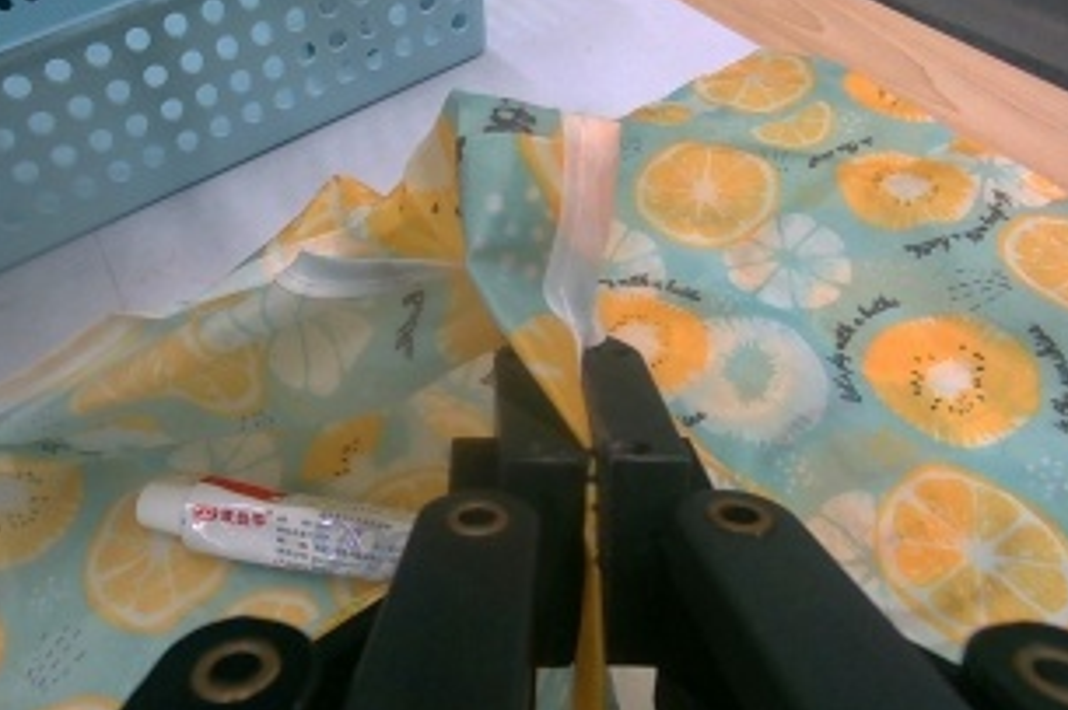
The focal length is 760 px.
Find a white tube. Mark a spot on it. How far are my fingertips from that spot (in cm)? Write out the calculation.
Where the fingertips would meet: at (552, 396), depth: about 11.2 cm
White tube: at (274, 526), depth: about 20.6 cm
Forward = object depth - fingertip depth = 20.6 - 11.2 = 9.4 cm
Right of the fingertips: about -6.8 cm
Down from the fingertips: about 4.1 cm
Total distance = sqrt(forward^2 + right^2 + down^2) = sqrt(9.4^2 + (-6.8)^2 + 4.1^2) = 12.3 cm
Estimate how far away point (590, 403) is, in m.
0.091
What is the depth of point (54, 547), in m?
0.230
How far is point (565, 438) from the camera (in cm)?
8.7
